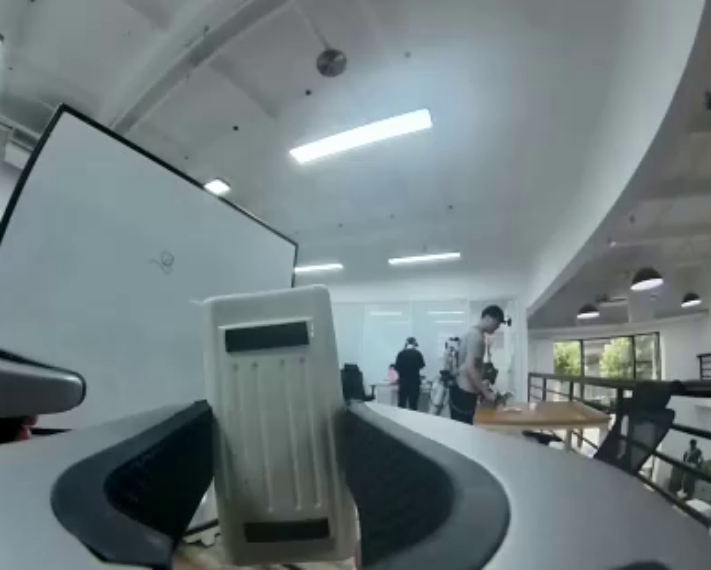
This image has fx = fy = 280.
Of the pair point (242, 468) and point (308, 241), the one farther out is point (308, 241).
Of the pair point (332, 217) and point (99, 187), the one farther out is point (332, 217).
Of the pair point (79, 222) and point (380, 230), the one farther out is point (380, 230).
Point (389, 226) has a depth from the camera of 5.22m.
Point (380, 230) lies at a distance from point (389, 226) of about 0.21m.
